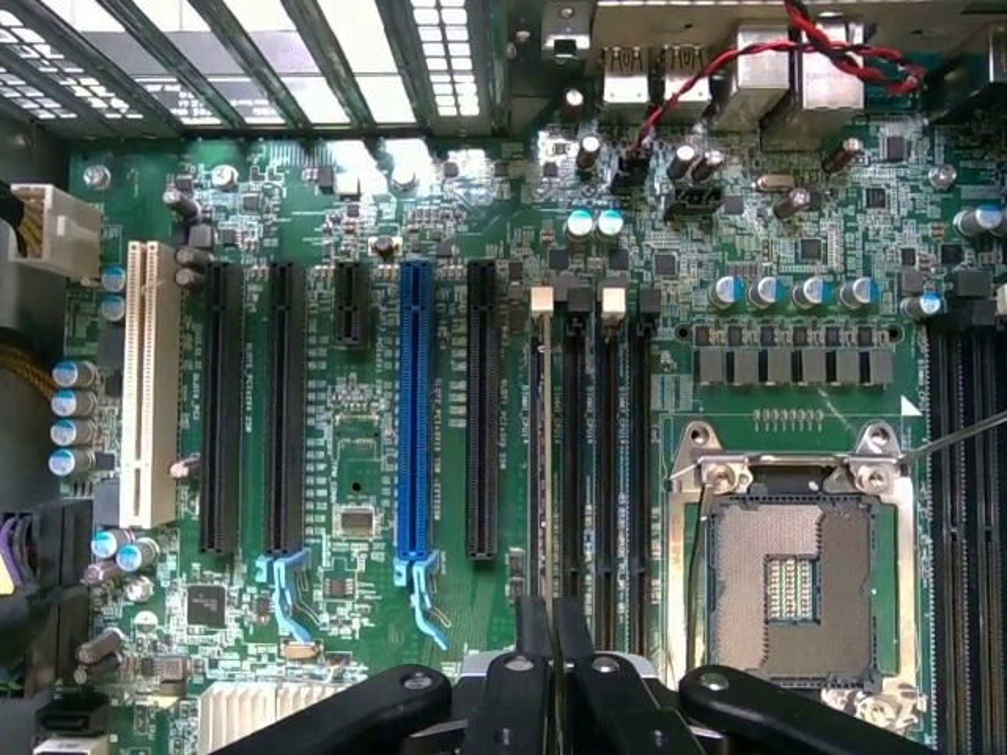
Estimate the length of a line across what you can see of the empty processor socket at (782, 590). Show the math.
Actual size ≈ 4.7 cm
Edges: (715, 590), (867, 590)
Size in pixels = 867 - 715 = 152 px
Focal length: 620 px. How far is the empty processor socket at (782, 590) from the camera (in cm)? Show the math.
Depth = focal length * actual size / size in pixels = 620 * 4.7 / 152 = 19.2 cm
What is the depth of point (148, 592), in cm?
19.3
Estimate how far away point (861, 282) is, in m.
0.187
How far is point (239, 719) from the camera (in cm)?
18.6
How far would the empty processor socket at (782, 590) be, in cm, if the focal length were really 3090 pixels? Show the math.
Depth = focal length * actual size / size in pixels = 3090 * 4.7 / 152 = 95.5 cm
